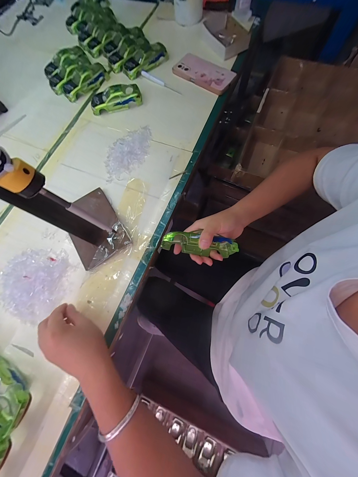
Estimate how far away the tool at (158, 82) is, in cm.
46.0
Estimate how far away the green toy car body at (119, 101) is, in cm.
44.0
